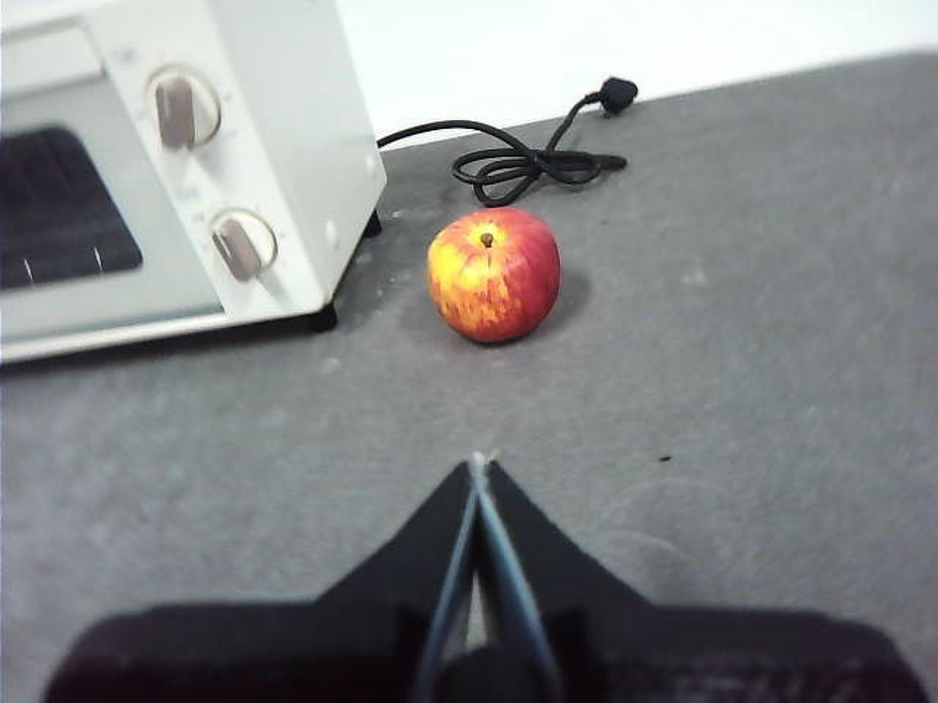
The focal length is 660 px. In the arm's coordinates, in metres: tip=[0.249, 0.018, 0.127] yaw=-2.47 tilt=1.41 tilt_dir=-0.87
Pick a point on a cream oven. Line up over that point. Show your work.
Cream oven: pixel (178, 161)
Spot straight below the gripper: below the image
Offset right in the image ≈ -0.157 m
Offset up in the image ≈ 0.251 m
Image right, in the arm's axes = (cos(yaw), sin(yaw)) = (cos(-2.47), sin(-2.47)) = (-0.783, -0.622)
Image up, in the arm's axes = (-sin(yaw), cos(yaw)) = (0.622, -0.783)
Move = offset right × image right + offset up × image up = -0.157 × (-0.783, -0.622) + 0.251 × (0.622, -0.783) = (0.279, -0.099) m
Target = tip + move = (0.249, 0.018) + (0.279, -0.099) = (0.528, -0.081) m
Distance to move = √(0.279² + (-0.099)²) = 0.296 m
Lined up before moving (within 0.02 m)? 0.296 ≥ 0.02, so no
